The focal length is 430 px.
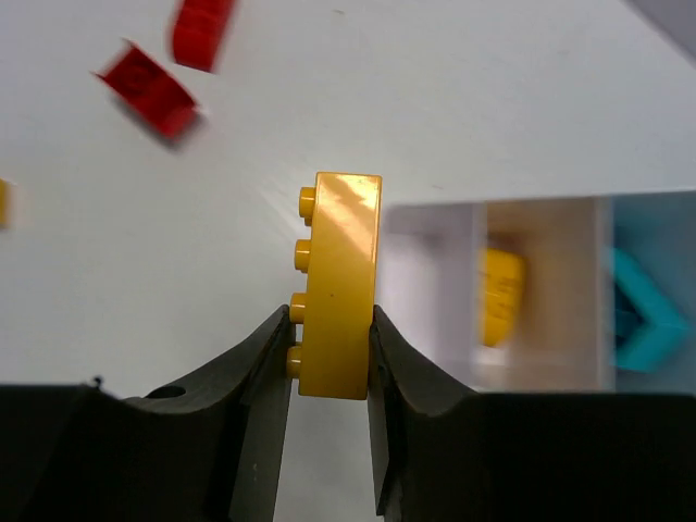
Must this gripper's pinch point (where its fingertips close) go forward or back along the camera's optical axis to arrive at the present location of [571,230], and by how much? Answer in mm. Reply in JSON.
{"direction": "forward", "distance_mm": 63}

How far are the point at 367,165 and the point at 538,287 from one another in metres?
0.143

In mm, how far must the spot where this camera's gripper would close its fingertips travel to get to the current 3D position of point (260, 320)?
156

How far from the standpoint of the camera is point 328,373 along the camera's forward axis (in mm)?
117

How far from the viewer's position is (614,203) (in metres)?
0.199

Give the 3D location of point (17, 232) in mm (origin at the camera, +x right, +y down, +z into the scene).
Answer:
(-232, -25, 296)

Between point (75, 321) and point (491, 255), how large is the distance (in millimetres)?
281

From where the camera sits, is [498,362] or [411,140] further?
[411,140]

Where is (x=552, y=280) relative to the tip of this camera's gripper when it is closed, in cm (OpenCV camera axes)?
(11.7, -1.0, 8.0)

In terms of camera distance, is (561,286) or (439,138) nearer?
(561,286)

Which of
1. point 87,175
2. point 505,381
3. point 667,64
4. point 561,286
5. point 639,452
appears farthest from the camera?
point 667,64

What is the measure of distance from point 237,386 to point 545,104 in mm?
324

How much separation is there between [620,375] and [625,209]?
0.086 meters

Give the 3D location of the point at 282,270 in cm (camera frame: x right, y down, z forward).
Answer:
(-4.6, 0.2, 29.8)

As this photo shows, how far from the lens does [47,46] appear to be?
0.310 m

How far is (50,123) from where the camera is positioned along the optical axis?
0.304 metres

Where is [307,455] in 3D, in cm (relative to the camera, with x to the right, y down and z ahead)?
(-2.8, 12.6, 28.5)

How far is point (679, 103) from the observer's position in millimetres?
318

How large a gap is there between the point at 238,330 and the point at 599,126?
303 millimetres

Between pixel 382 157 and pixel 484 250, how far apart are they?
101 mm

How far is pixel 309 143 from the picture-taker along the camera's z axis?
30.8 centimetres

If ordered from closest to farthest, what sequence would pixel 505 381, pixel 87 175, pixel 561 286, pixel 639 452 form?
pixel 639 452
pixel 561 286
pixel 505 381
pixel 87 175

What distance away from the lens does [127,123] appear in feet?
1.003

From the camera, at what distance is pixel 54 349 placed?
28.8 cm

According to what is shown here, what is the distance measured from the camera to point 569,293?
0.696 ft

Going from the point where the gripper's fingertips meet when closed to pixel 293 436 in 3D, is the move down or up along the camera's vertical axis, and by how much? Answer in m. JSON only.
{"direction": "down", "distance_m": 0.097}

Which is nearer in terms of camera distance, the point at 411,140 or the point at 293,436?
the point at 293,436
